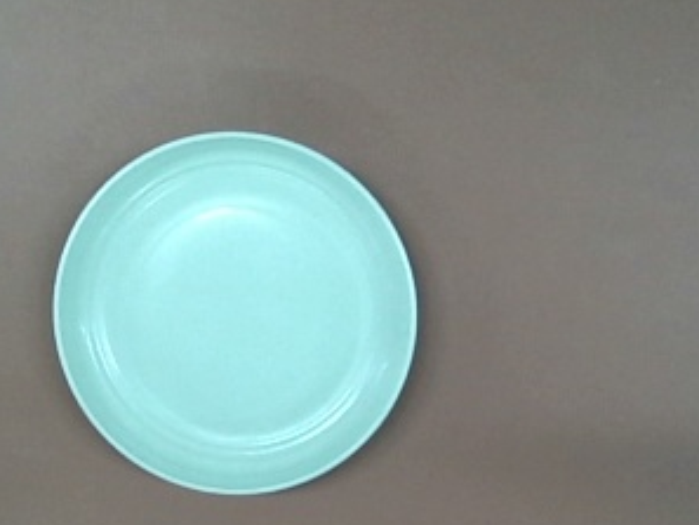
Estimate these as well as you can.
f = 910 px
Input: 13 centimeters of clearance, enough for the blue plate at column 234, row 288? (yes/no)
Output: no
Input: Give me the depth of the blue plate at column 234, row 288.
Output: 51.4 centimeters
